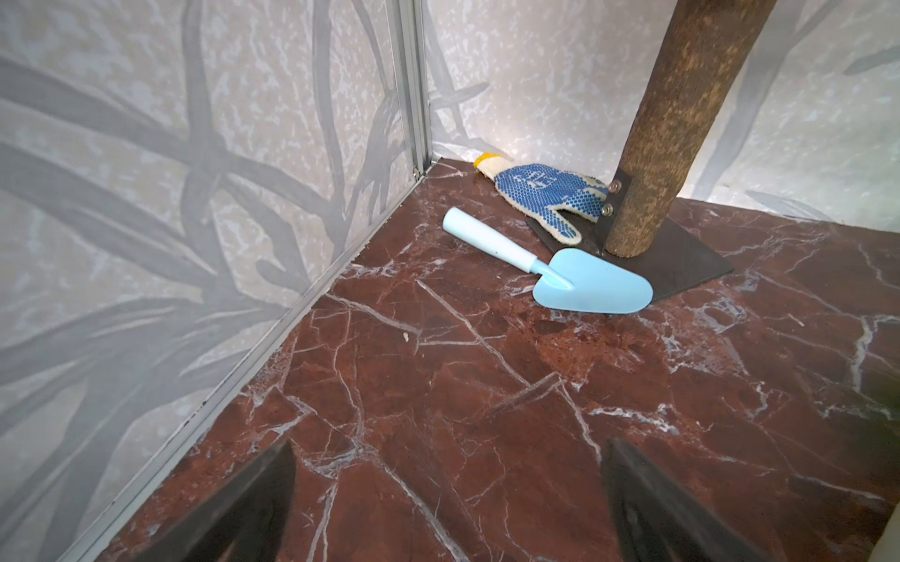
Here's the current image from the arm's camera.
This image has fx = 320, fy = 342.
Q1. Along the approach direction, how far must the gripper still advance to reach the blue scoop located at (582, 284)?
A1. approx. 193 mm

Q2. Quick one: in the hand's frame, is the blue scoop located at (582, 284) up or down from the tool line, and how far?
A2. down 46 mm

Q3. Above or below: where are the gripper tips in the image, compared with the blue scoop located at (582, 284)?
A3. below

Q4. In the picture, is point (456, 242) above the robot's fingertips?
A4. yes

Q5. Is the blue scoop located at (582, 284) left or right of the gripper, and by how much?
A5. right 123 mm

